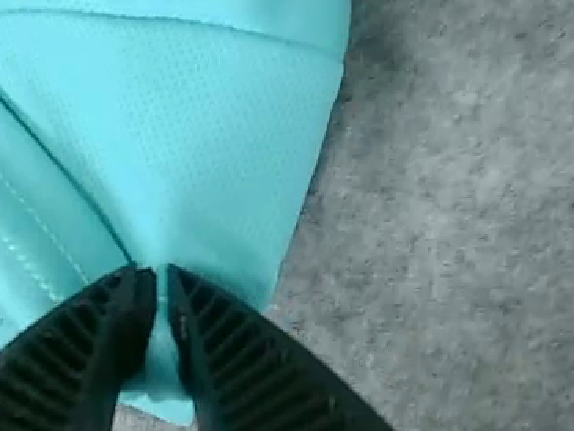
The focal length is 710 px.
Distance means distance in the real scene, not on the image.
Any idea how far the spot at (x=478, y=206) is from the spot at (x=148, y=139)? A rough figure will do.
About 4 inches.
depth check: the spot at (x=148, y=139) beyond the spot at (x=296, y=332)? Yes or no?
No.
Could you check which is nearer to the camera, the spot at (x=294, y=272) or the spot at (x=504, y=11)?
The spot at (x=504, y=11).
